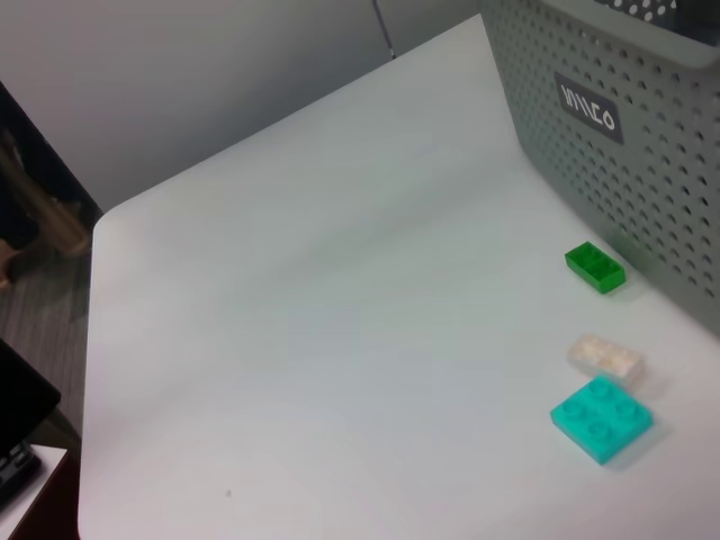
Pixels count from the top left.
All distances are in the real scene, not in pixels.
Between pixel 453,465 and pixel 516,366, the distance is 0.063m.
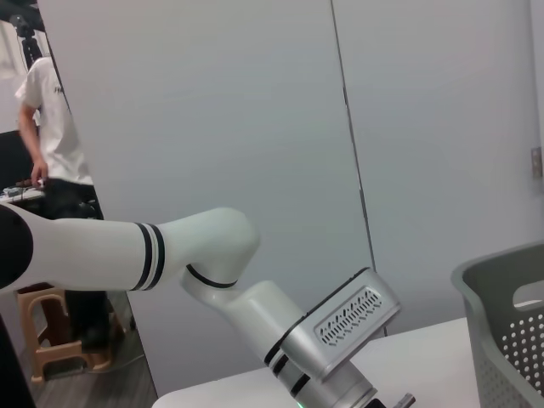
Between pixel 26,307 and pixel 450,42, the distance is 2.266m.
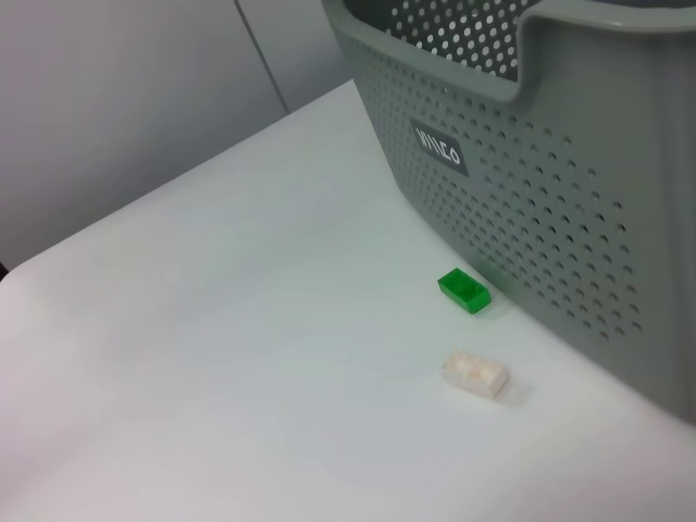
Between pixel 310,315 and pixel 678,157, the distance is 0.291m.
